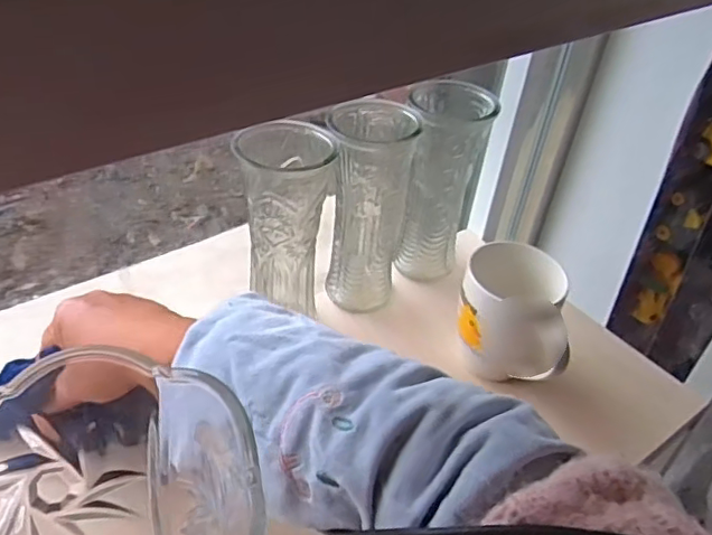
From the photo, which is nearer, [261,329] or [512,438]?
[512,438]

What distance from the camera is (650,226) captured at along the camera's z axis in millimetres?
709

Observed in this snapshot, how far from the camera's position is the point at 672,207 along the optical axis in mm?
708

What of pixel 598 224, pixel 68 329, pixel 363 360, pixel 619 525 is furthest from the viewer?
pixel 598 224

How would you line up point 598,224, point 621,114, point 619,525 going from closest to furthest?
point 619,525 → point 621,114 → point 598,224

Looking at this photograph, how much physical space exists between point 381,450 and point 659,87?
0.62 metres

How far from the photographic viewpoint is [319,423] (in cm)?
30.4

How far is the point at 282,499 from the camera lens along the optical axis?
31.5cm

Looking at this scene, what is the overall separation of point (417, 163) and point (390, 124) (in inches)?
2.25

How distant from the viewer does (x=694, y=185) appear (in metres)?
0.70

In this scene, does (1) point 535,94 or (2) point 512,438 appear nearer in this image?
(2) point 512,438

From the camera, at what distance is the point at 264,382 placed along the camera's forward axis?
0.33 m

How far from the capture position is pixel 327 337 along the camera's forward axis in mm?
348

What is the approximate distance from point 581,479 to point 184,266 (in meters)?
1.80

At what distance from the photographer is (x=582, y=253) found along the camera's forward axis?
3.074 ft

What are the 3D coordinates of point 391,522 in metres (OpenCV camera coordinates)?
(0.015, 0.112, 0.281)

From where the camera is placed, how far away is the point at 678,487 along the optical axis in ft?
3.30

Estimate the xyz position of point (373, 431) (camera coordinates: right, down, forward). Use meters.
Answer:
(0.008, 0.076, 0.293)

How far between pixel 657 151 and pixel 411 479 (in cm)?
63.8

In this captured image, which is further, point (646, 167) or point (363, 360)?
point (646, 167)

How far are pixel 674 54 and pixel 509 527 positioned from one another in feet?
2.04

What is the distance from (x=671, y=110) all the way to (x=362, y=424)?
0.61 m

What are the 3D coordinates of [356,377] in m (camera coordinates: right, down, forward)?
(0.000, 0.056, 0.318)
